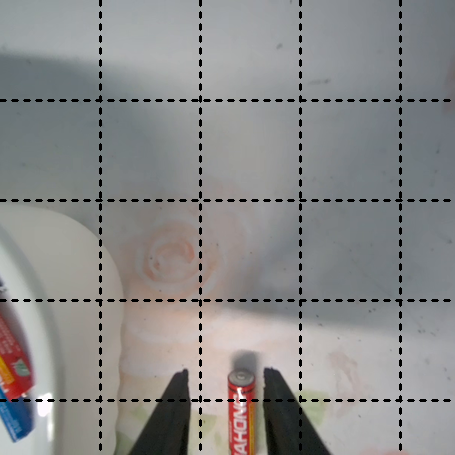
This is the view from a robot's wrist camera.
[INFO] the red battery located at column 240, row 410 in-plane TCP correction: right by 0.01 meters and down by 0.03 meters
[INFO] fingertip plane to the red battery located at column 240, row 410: 0.01 meters
